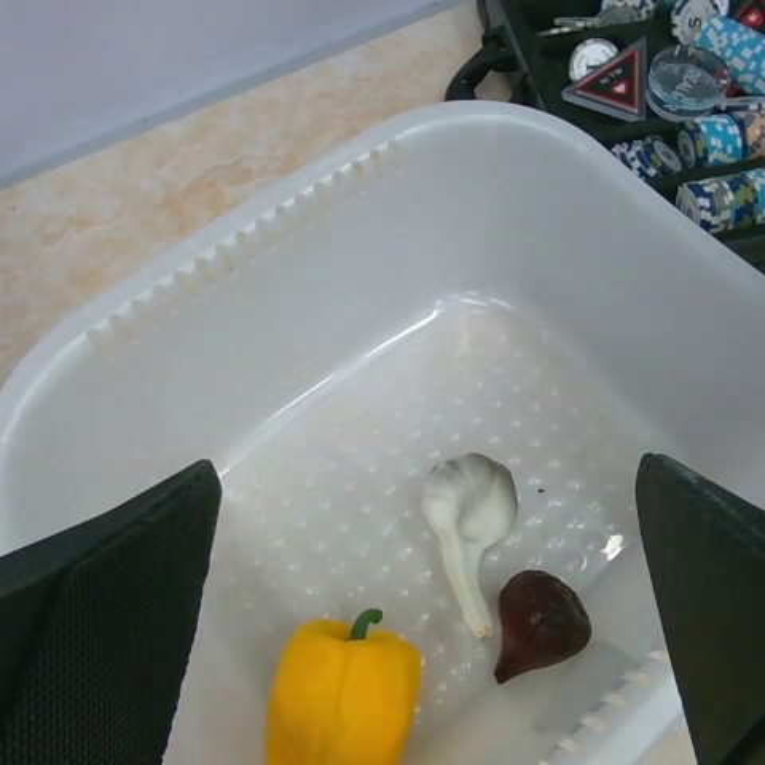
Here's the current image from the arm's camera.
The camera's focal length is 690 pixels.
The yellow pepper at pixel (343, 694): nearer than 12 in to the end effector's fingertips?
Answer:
yes
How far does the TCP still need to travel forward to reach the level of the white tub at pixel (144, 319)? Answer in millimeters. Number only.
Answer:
152
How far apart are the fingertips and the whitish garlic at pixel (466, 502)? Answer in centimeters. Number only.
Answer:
25.1
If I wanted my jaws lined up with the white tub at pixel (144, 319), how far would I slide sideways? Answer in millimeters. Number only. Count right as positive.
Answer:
-137
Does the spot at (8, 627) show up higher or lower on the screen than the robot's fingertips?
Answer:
lower
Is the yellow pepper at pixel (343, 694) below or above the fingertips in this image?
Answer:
below
